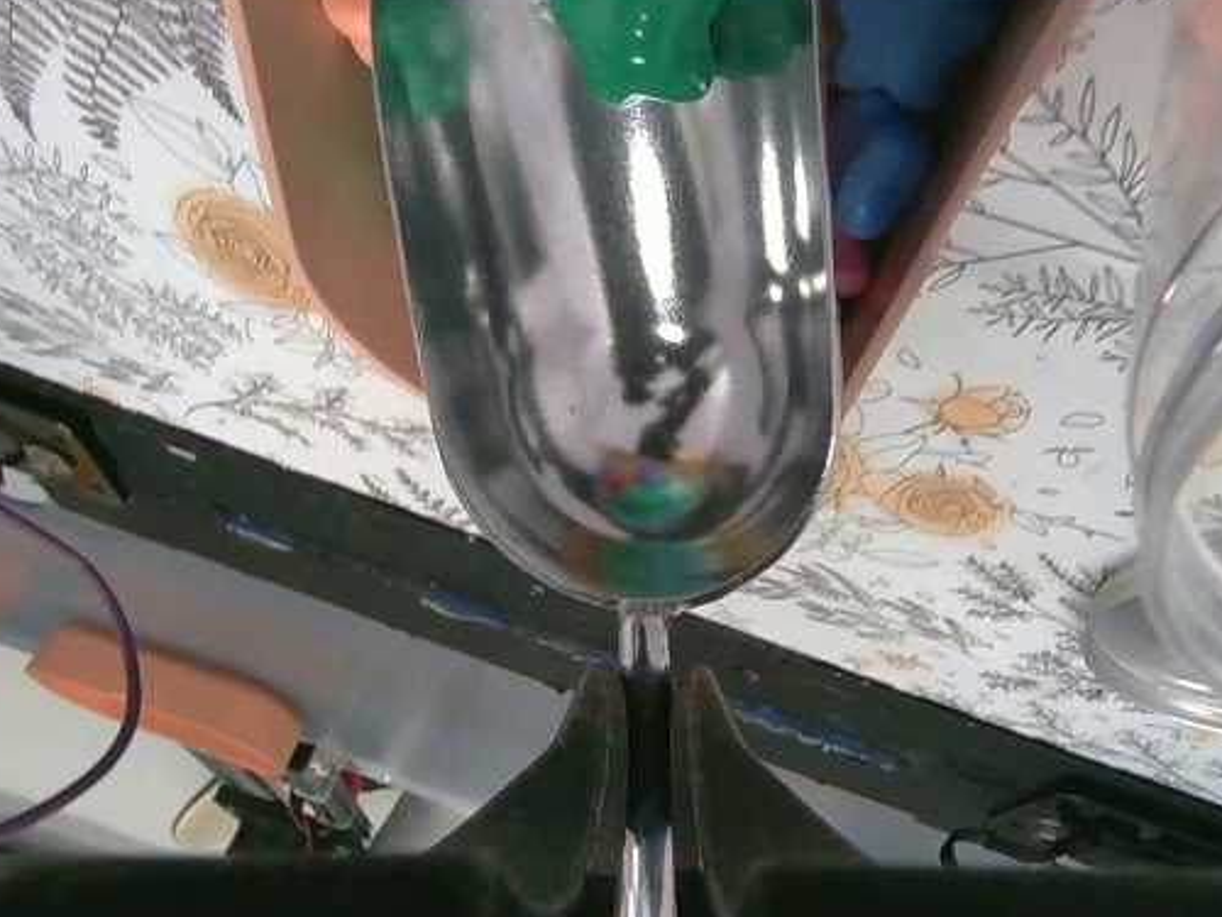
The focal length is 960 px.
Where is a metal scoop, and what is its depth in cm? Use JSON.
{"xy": [619, 265], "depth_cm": 11.3}
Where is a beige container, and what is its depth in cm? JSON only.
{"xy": [309, 86], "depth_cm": 14.0}
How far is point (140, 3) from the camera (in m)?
0.19
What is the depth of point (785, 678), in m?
0.38
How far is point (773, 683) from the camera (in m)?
0.39
